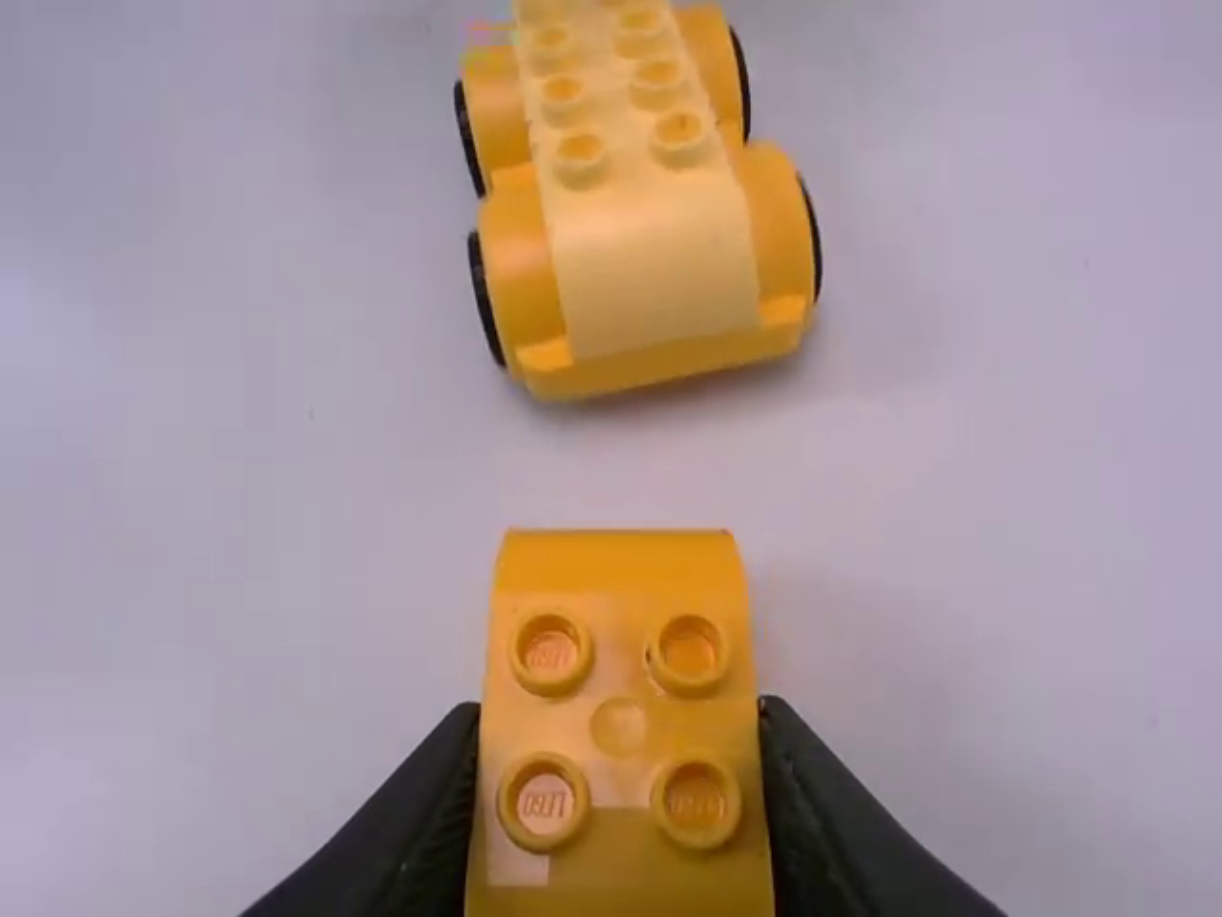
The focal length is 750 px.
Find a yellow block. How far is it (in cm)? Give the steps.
Location: (621, 791)
Edge pixels: (482, 724), (755, 724)
Span in the image = 755 − 482 = 273 px
Physical span ≈ 3.1 cm
Depth = focal length × physical span ÷ span in the image = 750 × 3.1 ÷ 273 = 8.5 cm
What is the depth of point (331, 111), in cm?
20.2
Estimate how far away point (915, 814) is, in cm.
10.4
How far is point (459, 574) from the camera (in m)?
0.13
